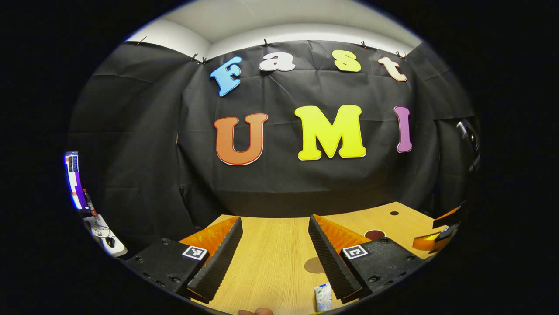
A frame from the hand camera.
What's nearer the camera in this picture, point (381, 122) or point (177, 169)?
(A) point (381, 122)
(B) point (177, 169)
A
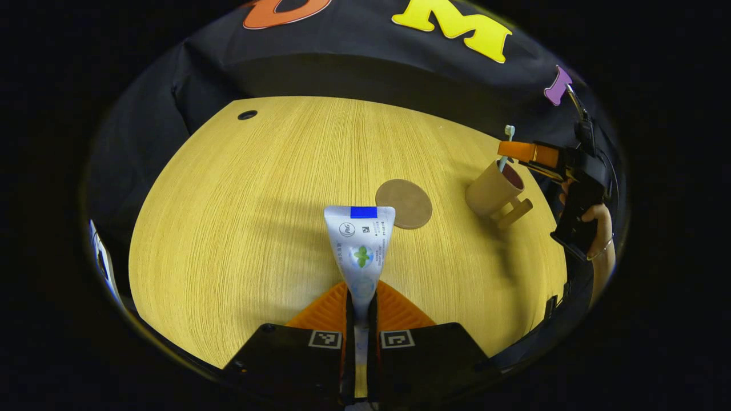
What's nearer the camera in this picture, point (442, 180) or point (350, 229)?
(A) point (350, 229)
(B) point (442, 180)
A
